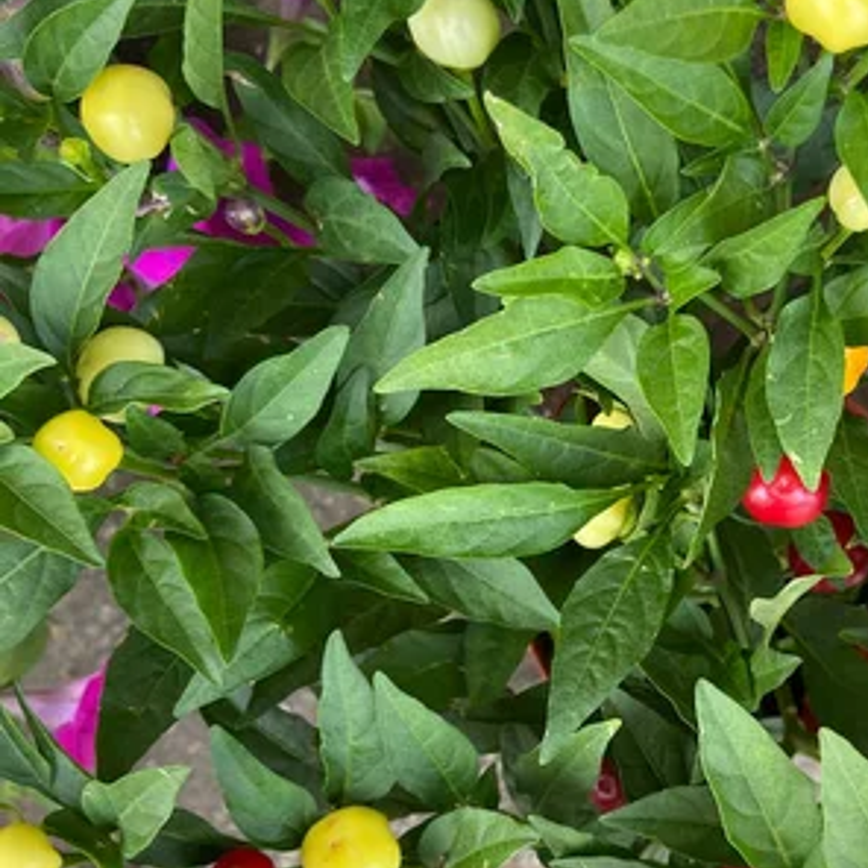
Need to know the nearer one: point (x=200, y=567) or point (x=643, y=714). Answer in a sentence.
Between point (x=200, y=567) and point (x=643, y=714), the one closer to the camera is point (x=200, y=567).

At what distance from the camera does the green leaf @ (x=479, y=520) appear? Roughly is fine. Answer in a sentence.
The distance from the camera to the green leaf @ (x=479, y=520) is 409 mm.

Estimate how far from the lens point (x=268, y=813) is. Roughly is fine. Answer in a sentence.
Measured from the camera, point (x=268, y=813) is 428 mm away.

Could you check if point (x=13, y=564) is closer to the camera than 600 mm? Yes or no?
yes

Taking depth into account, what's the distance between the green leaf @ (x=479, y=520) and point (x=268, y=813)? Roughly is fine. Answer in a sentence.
Point (x=268, y=813) lies at a distance from the green leaf @ (x=479, y=520) of about 64 mm.

